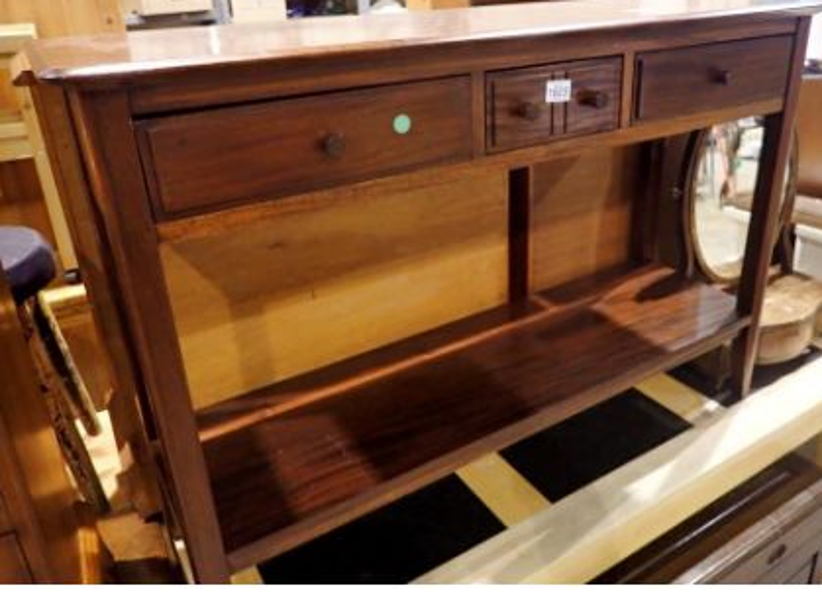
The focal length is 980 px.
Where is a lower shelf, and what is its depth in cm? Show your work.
Pixel: (442, 403)
Edge pixels: (214, 493), (724, 293)
Size in pixels = √((724 - 214)² + (493 - 293)²) = 548 px
Physical size ≈ 94.6 cm
Depth = focal length · physical size / size in pixels = 980 · 94.6 / 548 = 169.2 cm
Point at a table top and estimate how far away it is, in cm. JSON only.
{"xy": [371, 32], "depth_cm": 133.3}
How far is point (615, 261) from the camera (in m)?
2.19
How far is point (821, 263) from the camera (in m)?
2.22
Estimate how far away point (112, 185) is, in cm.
114.6
